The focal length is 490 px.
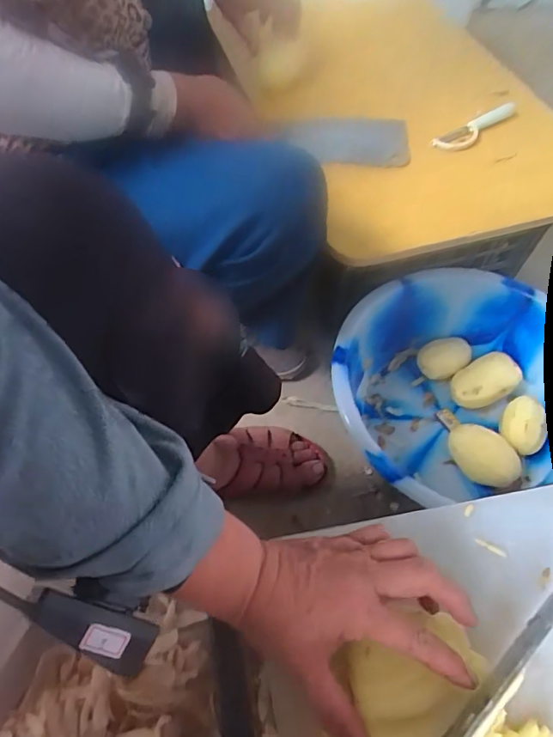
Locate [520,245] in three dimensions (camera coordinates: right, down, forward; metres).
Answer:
(0.403, -0.203, 0.802)

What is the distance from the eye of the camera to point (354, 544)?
1.111ft

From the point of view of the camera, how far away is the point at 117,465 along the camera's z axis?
0.783 feet

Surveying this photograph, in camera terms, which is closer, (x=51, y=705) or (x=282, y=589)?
(x=282, y=589)

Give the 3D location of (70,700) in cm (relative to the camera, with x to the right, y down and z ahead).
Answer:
(-21.1, 34.0, 49.7)

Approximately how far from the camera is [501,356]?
0.732 m

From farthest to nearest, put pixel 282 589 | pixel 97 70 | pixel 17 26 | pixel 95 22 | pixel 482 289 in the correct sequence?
pixel 482 289
pixel 95 22
pixel 97 70
pixel 17 26
pixel 282 589

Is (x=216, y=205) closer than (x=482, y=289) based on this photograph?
Yes

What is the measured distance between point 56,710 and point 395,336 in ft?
2.080

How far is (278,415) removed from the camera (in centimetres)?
72.8

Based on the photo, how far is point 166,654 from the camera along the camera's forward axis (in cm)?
54.5

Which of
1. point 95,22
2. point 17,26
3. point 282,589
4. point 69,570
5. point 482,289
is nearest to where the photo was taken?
point 69,570

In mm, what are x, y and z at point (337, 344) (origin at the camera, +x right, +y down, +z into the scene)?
(80, -31, 634)

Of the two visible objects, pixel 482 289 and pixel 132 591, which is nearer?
pixel 132 591

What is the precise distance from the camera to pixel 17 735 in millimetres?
491

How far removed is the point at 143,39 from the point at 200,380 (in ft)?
1.225

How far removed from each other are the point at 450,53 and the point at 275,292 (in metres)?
0.476

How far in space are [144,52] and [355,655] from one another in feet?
1.989

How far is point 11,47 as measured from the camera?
0.354 metres

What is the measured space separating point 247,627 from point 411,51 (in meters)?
0.773

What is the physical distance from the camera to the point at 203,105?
0.509 meters

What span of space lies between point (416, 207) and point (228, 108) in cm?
26.0

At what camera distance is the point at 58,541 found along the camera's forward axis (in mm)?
229
